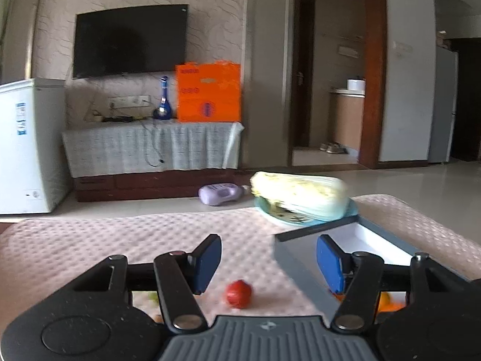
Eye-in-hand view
- farther object (the red fruit | the TV @ [140, 39]): TV
